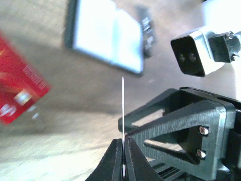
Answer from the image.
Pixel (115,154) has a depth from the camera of 7.0 cm.
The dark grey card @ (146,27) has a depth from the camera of 34.6 cm.
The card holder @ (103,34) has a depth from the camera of 23.3 cm.
